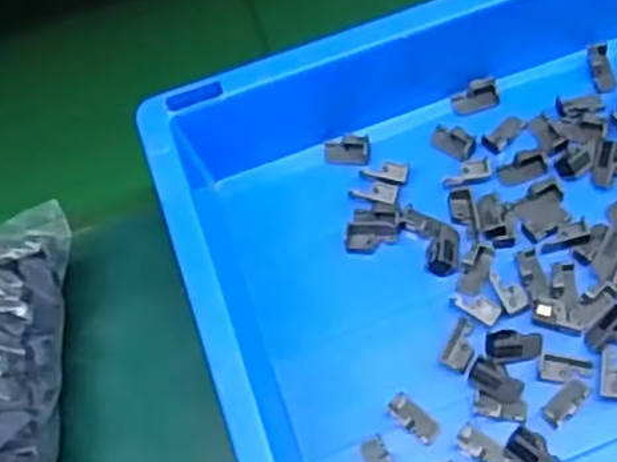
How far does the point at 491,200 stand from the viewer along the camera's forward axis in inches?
14.67

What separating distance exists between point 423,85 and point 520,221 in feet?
0.279

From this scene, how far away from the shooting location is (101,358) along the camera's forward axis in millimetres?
403

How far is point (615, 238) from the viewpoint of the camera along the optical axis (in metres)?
0.349

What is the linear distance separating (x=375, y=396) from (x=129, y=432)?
10.9 centimetres

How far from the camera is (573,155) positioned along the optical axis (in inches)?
14.74

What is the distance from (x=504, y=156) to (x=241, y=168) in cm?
11.7

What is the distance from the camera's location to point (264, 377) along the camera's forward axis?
14.23 inches

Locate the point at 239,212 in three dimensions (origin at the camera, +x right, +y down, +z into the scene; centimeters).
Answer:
(-2.9, -0.8, 39.5)

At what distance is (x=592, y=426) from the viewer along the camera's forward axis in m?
0.325

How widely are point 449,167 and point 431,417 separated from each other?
11.3cm

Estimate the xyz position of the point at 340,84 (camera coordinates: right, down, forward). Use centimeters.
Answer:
(1.6, -6.7, 40.2)

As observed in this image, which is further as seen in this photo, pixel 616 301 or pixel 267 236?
pixel 267 236

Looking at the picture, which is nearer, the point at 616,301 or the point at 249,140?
the point at 616,301

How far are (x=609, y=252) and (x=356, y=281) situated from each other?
0.109 m

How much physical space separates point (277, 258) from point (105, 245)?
0.286 feet

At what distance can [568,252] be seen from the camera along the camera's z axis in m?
0.355

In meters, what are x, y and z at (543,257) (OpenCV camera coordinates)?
(0.099, 0.011, 0.357)

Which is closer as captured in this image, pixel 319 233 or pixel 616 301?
pixel 616 301

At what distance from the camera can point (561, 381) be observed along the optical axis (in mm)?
335

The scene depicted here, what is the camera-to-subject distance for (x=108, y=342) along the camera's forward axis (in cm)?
40.5
